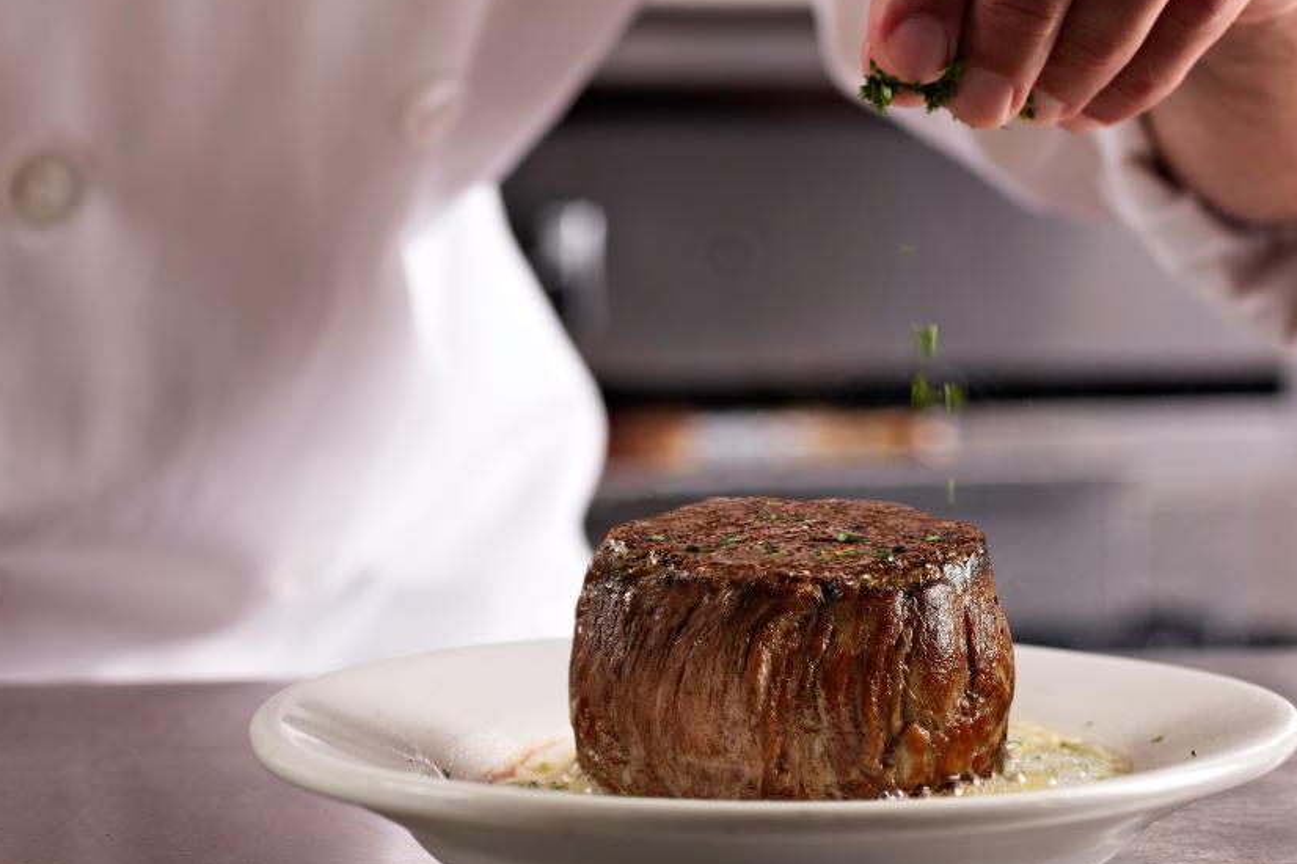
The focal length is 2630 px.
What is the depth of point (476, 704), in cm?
60.2
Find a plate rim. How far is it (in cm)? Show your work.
Position in the image: (774, 811)
Opposite edges: (256, 756), (1277, 764)
Size in pixels = √((1277 − 256)² + (764 − 756)²) = 1021 px
Real size ≈ 18.5 cm
Depth = focal length × real size ÷ size in pixels = 2630 × 18.5 ÷ 1021 = 47.7 cm
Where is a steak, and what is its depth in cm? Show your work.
Position in the image: (790, 652)
Opposite edges: (570, 658), (1010, 646)
Size in pixels = √((1010 − 570)² + (658 − 646)²) = 440 px
Real size ≈ 9.0 cm
Depth = focal length × real size ÷ size in pixels = 2630 × 9.0 ÷ 440 = 53.8 cm
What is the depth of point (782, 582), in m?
0.526
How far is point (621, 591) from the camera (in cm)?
54.7
